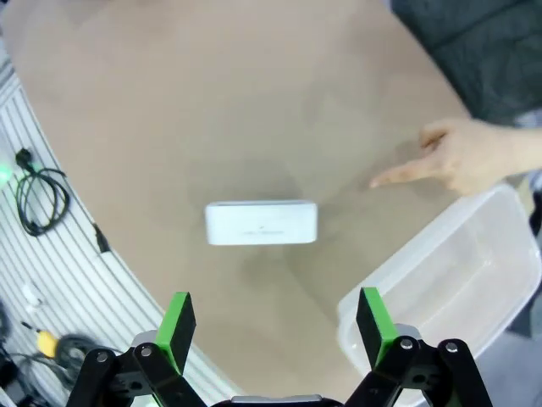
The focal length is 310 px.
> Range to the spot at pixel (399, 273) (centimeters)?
34.7 cm
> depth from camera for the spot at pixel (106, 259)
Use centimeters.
56.0 cm
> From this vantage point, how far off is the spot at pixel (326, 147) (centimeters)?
43.3 cm
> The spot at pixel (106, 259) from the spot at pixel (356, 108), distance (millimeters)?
540 mm
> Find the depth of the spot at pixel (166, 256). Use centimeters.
43.4 cm
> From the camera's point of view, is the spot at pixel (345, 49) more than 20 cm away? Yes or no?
Yes
